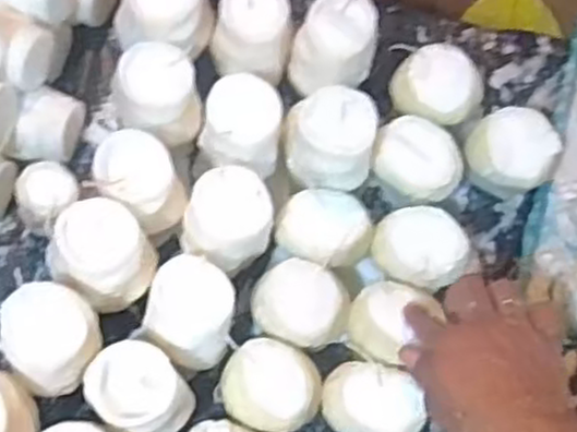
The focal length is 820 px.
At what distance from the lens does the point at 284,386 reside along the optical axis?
0.622 meters

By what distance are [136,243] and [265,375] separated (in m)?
0.140

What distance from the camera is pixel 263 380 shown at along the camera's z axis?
0.622m

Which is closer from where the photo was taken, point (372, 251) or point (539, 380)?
point (539, 380)

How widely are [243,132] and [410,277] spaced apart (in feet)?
0.585

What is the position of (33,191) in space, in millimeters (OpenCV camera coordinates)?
(-196, -19, 616)

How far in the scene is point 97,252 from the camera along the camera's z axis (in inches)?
23.91

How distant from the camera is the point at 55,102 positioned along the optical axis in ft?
2.332

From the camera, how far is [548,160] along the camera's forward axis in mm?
704

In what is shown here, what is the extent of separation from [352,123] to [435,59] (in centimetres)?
11.1

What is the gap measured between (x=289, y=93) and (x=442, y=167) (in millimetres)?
148

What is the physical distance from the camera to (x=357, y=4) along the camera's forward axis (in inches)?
26.72

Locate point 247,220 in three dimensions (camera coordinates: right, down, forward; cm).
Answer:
(-3.3, 0.4, 63.3)

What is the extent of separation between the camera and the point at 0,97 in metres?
0.677

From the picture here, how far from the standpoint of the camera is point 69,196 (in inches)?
24.36

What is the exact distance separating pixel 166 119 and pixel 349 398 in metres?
0.265

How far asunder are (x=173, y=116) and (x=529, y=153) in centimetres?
29.5

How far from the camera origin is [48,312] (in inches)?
23.06

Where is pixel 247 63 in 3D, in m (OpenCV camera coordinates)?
(-0.036, -0.127, 0.683)
